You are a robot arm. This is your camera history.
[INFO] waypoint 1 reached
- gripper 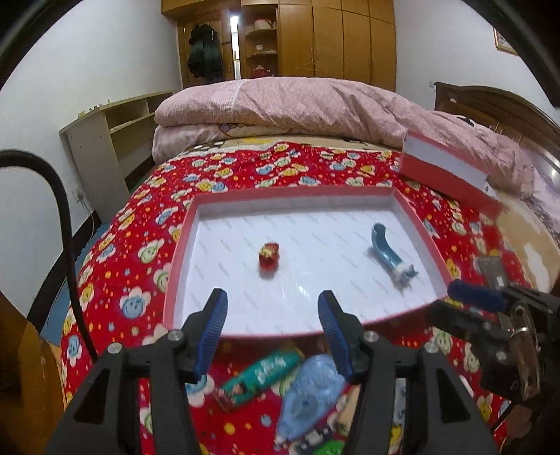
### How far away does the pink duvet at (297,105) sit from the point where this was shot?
roughly 0.617 meters

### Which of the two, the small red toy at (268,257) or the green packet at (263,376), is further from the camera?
the small red toy

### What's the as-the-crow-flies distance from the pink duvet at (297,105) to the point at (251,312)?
roughly 0.681 meters

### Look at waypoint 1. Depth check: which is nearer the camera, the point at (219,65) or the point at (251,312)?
the point at (251,312)

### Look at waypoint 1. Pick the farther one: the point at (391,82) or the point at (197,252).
the point at (391,82)

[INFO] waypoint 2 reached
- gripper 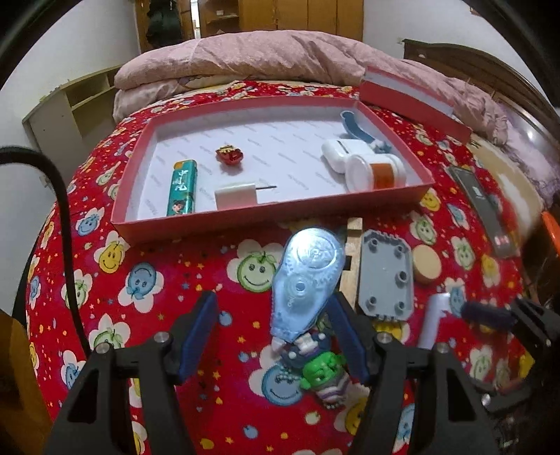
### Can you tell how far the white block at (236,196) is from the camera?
roughly 0.141 meters

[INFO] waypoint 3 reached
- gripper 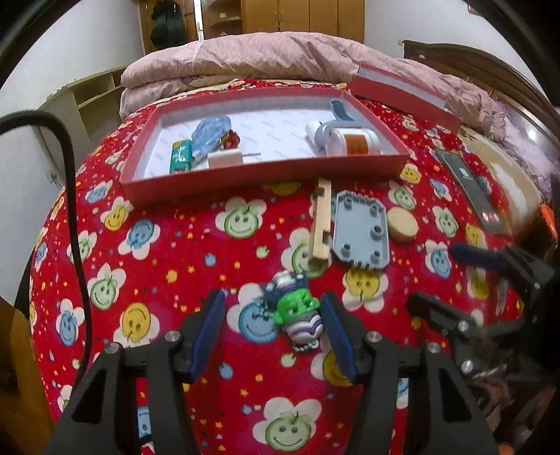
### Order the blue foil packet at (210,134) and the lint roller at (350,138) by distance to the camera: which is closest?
the lint roller

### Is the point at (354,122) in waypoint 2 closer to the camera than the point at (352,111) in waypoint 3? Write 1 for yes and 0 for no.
1

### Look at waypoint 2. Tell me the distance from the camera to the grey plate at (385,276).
roughly 0.138 meters

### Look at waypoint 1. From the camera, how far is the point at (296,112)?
roughly 0.612 meters

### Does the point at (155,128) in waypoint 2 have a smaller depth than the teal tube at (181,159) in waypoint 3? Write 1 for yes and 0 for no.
0

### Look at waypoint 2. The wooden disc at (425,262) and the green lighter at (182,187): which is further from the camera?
the green lighter

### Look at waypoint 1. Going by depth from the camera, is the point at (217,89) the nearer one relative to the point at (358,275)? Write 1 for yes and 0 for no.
0

